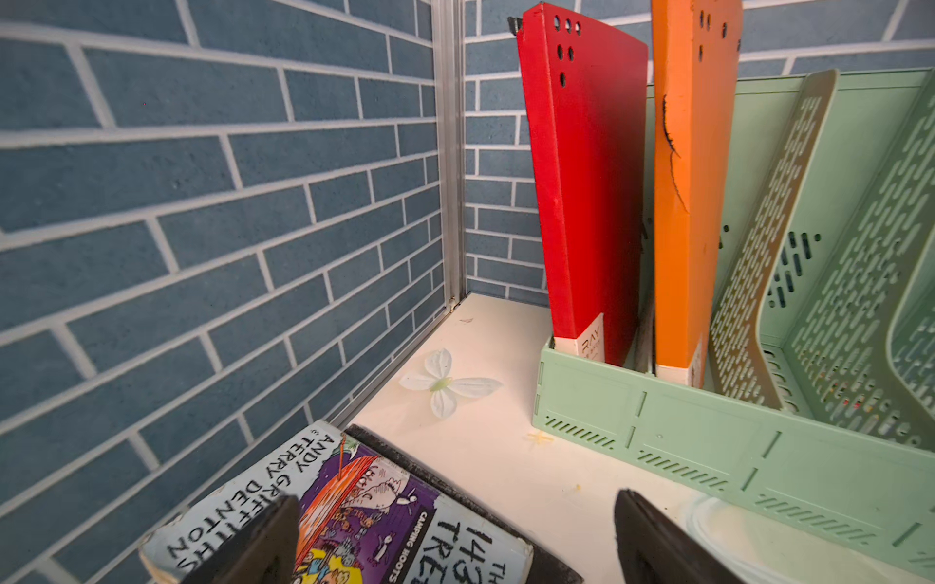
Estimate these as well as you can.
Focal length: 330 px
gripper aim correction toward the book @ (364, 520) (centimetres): 6 left / 12 down
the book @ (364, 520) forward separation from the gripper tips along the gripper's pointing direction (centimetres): 7
